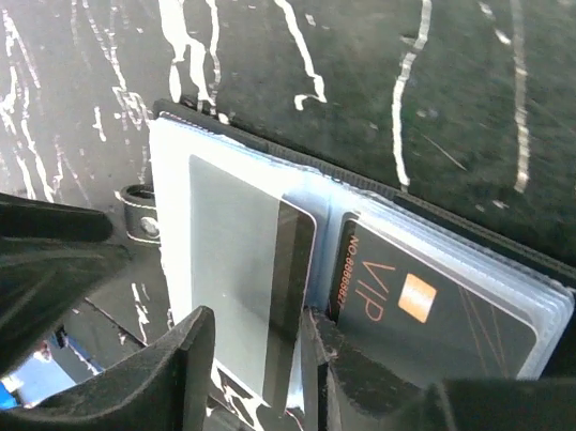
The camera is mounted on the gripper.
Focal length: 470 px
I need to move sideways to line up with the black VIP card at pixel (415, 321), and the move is 4.4 centimetres to the right.
